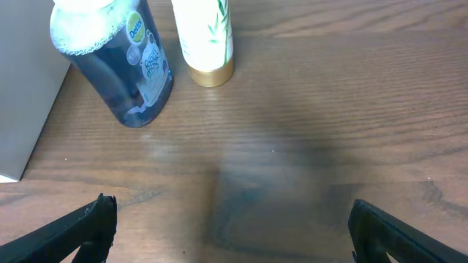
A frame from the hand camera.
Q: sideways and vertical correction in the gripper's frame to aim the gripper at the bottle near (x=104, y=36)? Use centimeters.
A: left 8.2, up 6.4
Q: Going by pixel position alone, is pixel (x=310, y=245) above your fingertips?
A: no
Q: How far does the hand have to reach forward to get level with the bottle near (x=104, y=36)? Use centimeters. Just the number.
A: 9.0
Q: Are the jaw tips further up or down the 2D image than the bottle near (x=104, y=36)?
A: down
